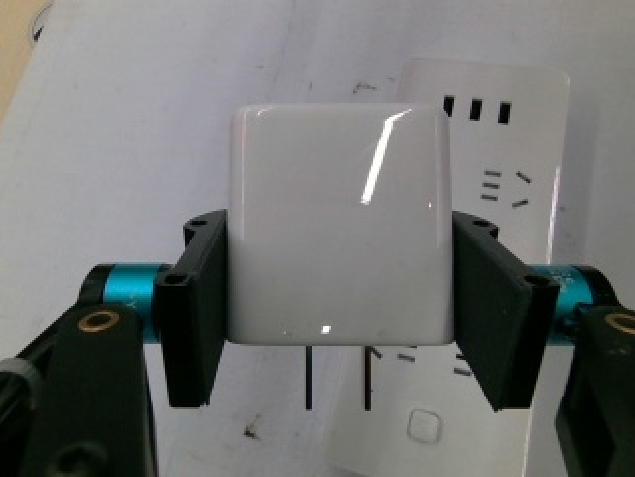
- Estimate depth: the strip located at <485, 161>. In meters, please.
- approximately 0.222 m
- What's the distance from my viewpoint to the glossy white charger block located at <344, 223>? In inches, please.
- approximately 3.1 in
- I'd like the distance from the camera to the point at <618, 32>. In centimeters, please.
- approximately 26.7 cm
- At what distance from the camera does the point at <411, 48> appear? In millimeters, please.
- approximately 284 mm
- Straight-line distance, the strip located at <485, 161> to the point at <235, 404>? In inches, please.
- approximately 7.2 in
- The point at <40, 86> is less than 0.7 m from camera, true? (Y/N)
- Y
